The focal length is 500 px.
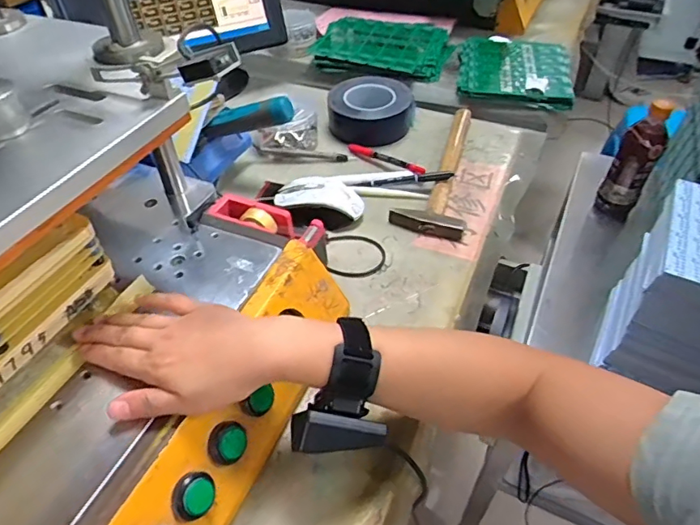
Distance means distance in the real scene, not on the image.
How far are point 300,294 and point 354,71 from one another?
60.0 centimetres

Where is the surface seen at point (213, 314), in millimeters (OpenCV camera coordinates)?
(-108, 41, 394)

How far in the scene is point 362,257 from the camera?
616 millimetres

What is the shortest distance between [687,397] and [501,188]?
0.417 m

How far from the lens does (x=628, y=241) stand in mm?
783

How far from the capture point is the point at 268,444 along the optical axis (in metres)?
0.432

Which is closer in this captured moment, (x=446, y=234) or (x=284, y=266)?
(x=284, y=266)

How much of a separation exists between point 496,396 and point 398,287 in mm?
209

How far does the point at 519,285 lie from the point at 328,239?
0.349m

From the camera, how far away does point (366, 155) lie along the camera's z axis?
745mm

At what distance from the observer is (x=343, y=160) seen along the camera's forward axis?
2.461ft

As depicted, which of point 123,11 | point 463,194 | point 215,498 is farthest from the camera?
point 463,194

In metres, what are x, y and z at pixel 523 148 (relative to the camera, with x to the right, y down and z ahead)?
(0.267, -0.175, 0.769)

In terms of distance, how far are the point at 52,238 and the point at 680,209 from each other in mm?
602

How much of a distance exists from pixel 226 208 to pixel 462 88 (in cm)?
51.9

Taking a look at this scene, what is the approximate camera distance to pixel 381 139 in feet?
2.633

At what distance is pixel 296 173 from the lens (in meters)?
0.742

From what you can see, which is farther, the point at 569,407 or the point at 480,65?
the point at 480,65

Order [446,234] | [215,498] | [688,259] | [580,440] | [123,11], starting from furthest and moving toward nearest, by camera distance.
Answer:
[446,234] → [688,259] → [123,11] → [215,498] → [580,440]

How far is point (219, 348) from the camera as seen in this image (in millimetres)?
359

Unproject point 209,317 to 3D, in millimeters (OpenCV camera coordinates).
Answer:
(-110, 43, 392)

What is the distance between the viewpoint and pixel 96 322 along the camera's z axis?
42.0 centimetres

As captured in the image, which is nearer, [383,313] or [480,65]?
[383,313]
